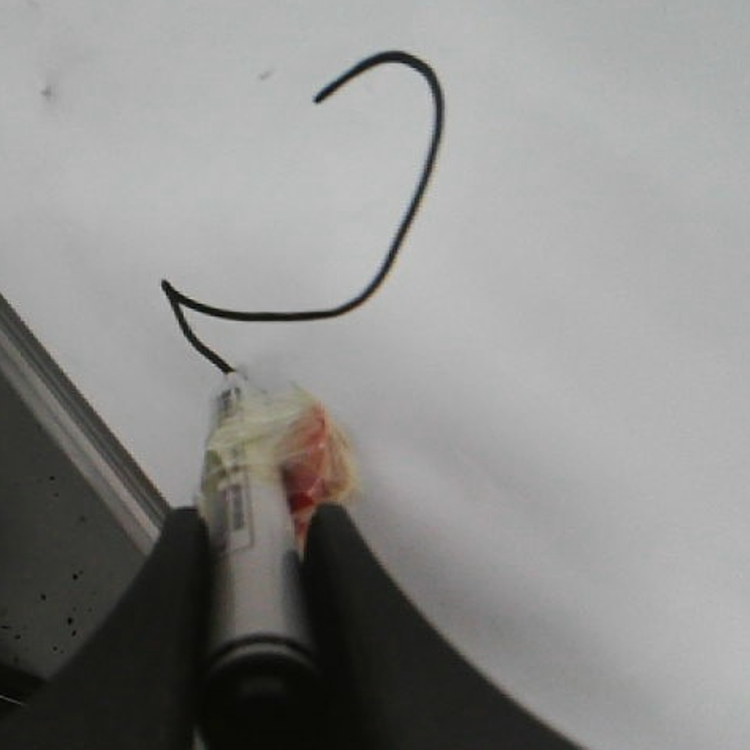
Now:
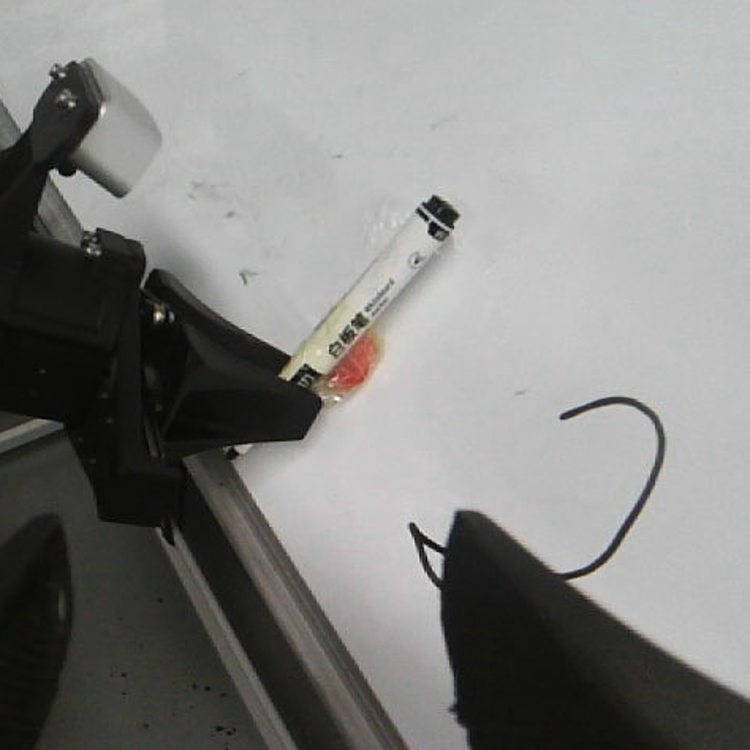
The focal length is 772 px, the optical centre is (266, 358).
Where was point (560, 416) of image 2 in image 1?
[317, 98]
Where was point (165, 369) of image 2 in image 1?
moved
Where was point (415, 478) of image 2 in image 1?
[164, 220]
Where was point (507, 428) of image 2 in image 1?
[256, 128]
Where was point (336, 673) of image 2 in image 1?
[118, 469]
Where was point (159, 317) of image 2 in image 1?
moved
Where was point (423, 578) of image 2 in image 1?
[191, 343]
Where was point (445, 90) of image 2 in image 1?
out of view
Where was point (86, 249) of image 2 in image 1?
moved
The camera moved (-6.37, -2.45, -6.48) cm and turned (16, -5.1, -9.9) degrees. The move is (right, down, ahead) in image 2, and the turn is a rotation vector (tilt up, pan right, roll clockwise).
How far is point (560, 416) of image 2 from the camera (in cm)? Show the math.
Match in image 1: (317, 98)
Lens distortion: small
With the camera's turn undone = (317, 98) rotated by (-16, 5.1, 9.9) degrees = (407, 338)
Shift in x = 407 - 560 = -153 px
Pixels from centre = 407 - 266 = 141 px
Depth = (focal length × move right - pixels from centre × move ahead) / shift = (772 × (-6.37) - 141 × (-6.48)) / (-153) = (-4917.64 - (-913.68)) / (-153) = -4003.96 / (-153) = 26.2 cm
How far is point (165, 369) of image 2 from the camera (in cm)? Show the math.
Match in image 1: it moved, so can't triangulate
Estimated depth ≈ 27.5 cm
